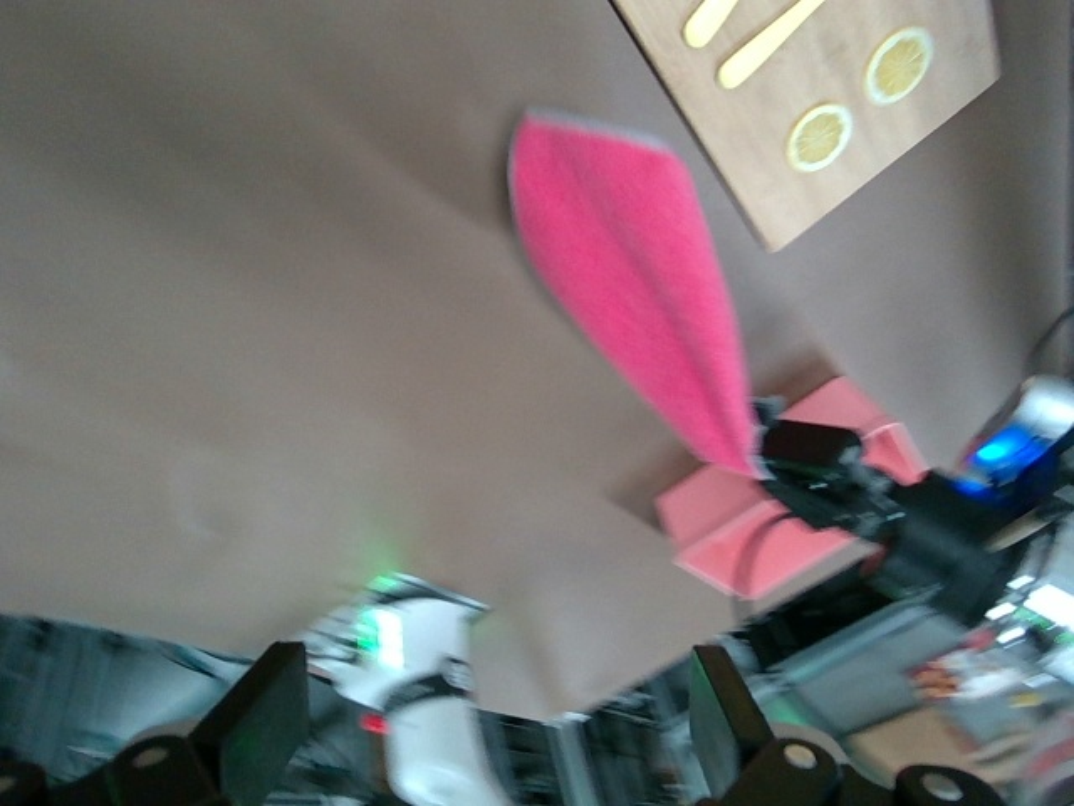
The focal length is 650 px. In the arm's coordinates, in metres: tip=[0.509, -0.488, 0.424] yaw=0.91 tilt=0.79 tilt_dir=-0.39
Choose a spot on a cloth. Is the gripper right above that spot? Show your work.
Cloth: at (628, 277)
Spot straight below the gripper: (357, 56)
Error right in the image ≈ 0.183 m
Error up in the image ≈ -0.170 m
Image right, in the arm's axes = (cos(yaw), sin(yaw)) = (cos(0.91), sin(0.91)) = (0.614, 0.790)
Image up, in the arm's axes = (-sin(yaw), cos(yaw)) = (-0.790, 0.614)
Move = error right × image right + error up × image up = 0.183 × (0.614, 0.790) + (-0.170) × (-0.790, 0.614) = (0.247, 0.040) m
Target = tip + move = (0.509, -0.488) + (0.247, 0.040) = (0.756, -0.448) m
Distance to move = √(0.247² + 0.040²) = 0.250 m
Lined up (within 0.02 m)? 0.250 ≥ 0.02, so no
